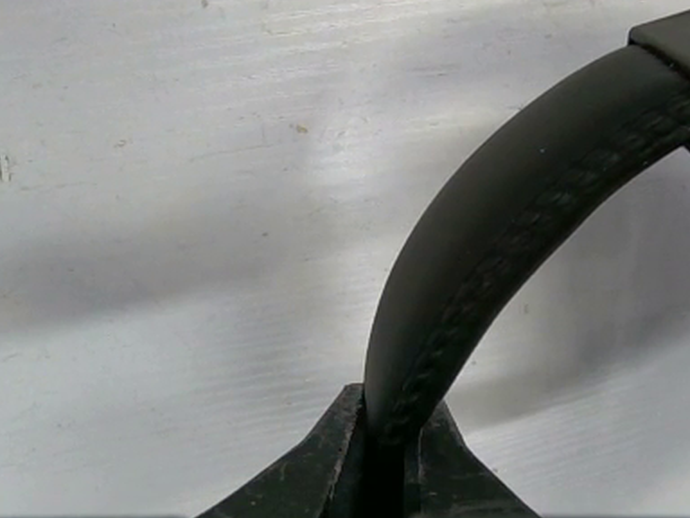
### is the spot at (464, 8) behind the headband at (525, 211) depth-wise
yep

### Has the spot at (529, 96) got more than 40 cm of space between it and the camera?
nope

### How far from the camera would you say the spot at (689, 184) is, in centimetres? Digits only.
20.9

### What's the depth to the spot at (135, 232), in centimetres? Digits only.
18.2

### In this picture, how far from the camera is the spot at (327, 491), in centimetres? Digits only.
8.8

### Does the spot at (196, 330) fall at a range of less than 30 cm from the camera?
yep

